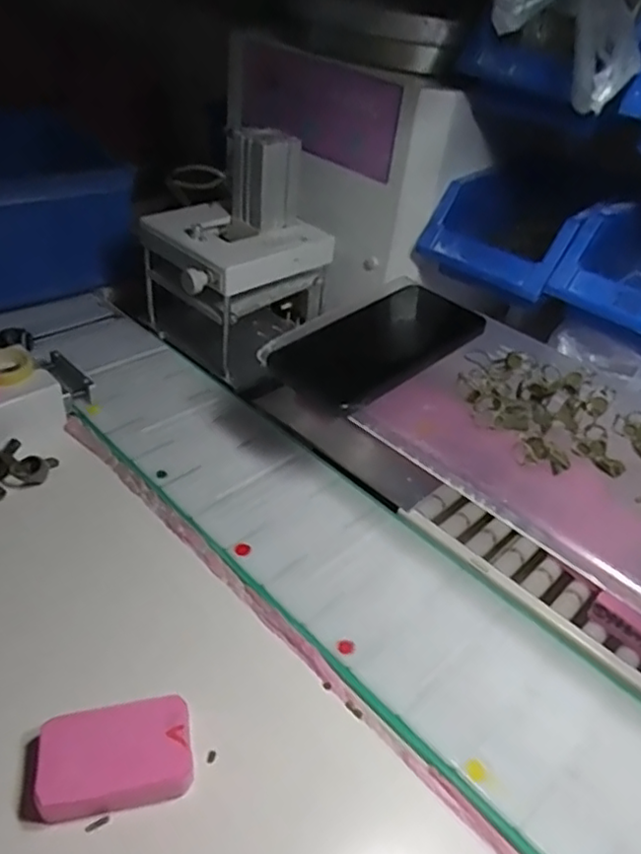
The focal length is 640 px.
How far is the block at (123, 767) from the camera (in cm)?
31.6
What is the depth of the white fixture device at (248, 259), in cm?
58.8
